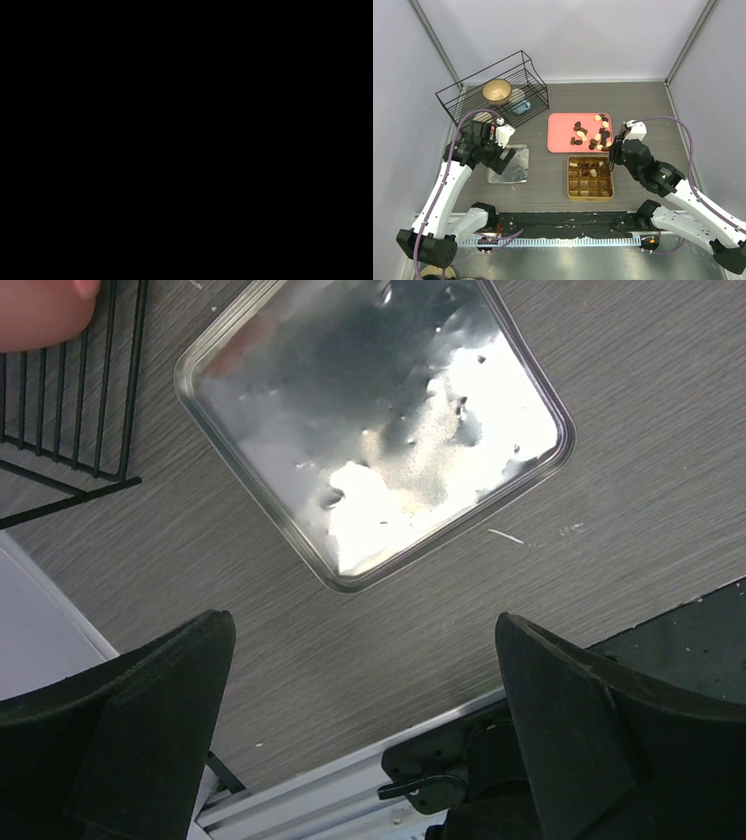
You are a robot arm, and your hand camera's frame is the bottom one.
(1) How much do the fingers need to go left or right to get in line with the silver lid at (384, 433) in mm? Digits only. Use signs: + is left.
Solution: -12
(2) How far is the silver lid at (384, 433) in front of your fingers, counting only the gripper's forward direction in mm? Digits only.
Solution: 160
